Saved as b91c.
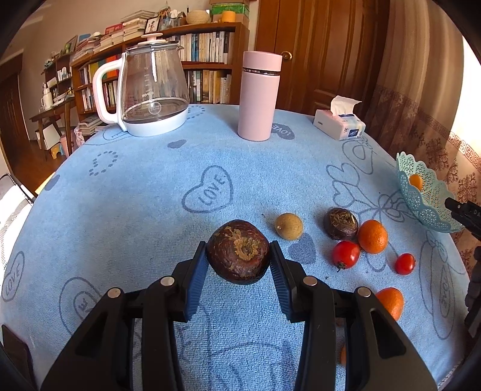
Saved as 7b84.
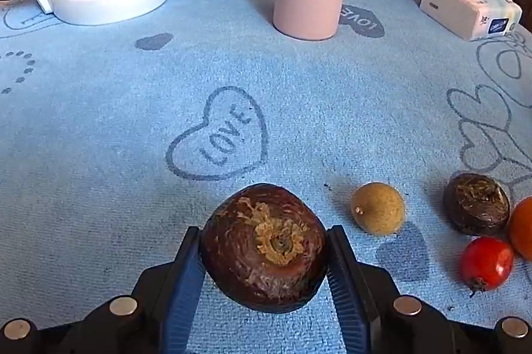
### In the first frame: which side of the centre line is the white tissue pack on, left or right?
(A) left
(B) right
B

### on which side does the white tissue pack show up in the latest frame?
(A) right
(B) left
A

